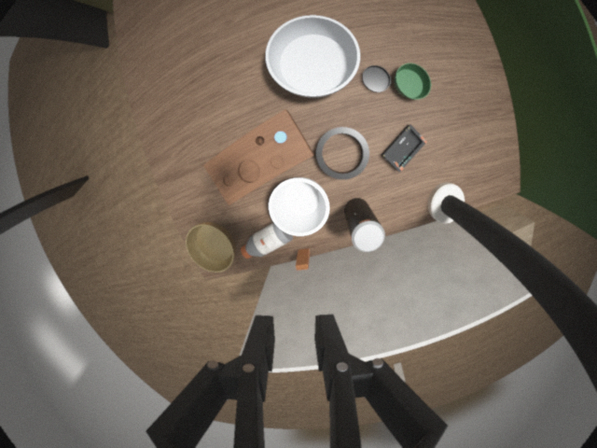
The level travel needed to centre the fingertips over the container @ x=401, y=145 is 195 mm.
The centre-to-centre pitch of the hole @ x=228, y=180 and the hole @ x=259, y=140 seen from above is 99 mm.
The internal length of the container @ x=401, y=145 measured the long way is 72 mm.
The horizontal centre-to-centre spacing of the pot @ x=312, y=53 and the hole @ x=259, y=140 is 180 mm.
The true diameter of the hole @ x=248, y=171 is 45 mm.
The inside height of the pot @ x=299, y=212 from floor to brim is 61 mm.
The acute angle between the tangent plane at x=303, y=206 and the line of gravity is 90 degrees.
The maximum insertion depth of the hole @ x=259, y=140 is 28 mm.
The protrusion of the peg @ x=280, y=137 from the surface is 9 mm.
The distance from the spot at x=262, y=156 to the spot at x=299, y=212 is 140 mm.
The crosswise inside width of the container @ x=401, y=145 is 35 mm.
